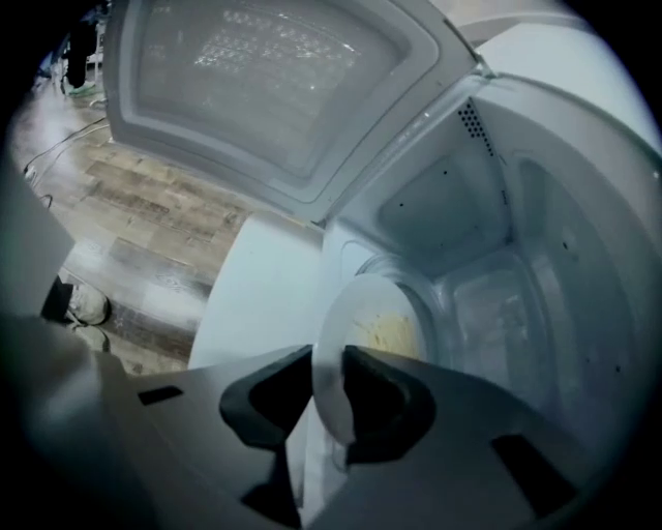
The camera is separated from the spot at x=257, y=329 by 13 centimeters.
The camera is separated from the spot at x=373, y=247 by 20 centimeters.
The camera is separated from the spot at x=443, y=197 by 15 centimeters.
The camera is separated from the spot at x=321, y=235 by 22 centimeters.
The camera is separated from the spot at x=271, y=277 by 16 centimeters.
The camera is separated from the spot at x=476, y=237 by 18 centimeters.
